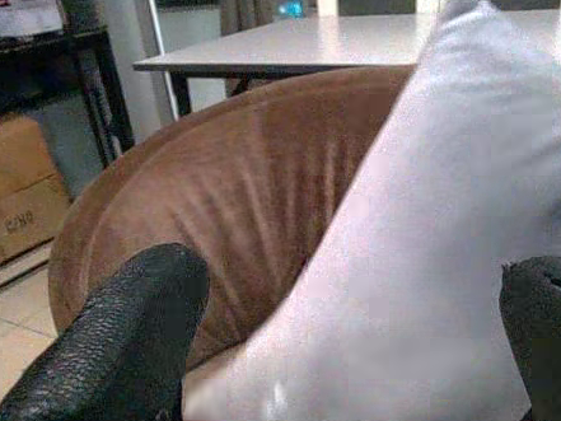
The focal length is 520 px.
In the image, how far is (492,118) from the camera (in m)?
0.349

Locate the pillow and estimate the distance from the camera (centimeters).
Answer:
(462, 262), 35.5 centimeters

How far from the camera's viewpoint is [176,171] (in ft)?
2.365

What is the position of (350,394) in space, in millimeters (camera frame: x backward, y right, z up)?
(-379, 52, -139)

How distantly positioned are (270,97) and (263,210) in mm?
174

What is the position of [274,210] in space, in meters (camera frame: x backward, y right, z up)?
(-0.740, -0.008, -0.001)

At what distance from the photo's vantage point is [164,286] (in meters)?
0.079

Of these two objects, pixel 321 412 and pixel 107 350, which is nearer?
pixel 107 350

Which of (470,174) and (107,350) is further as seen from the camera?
(470,174)

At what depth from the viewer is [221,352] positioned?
2.469 ft

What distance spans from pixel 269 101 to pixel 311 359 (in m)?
0.476

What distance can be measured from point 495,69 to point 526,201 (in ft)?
0.310

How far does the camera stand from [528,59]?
0.354 metres

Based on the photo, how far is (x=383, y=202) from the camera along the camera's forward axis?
0.379m

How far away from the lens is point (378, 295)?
372mm

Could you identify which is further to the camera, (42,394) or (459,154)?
(459,154)

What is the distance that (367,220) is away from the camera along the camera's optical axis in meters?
0.385

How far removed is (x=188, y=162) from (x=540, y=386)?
675 millimetres
